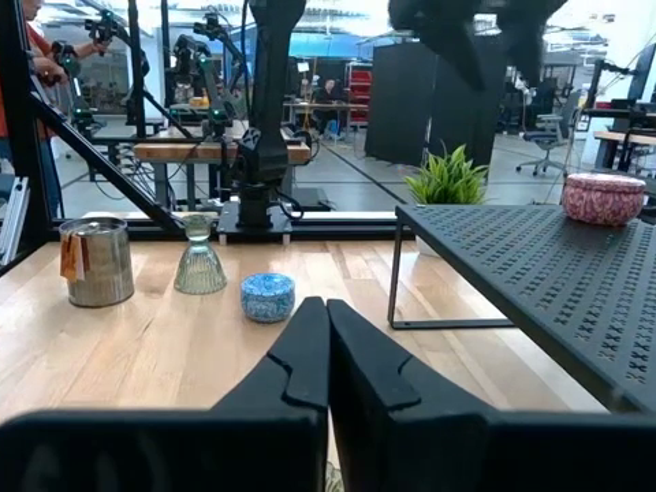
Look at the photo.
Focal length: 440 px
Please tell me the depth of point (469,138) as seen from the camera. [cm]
About 451.3 cm.
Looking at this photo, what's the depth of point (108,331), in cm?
Looks like 45.3 cm.
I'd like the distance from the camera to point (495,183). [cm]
Approximately 431.6 cm.
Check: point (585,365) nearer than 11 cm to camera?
no
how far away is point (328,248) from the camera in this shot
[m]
The depth is 0.741 m.
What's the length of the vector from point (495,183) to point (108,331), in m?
I'd say 4.310 m.
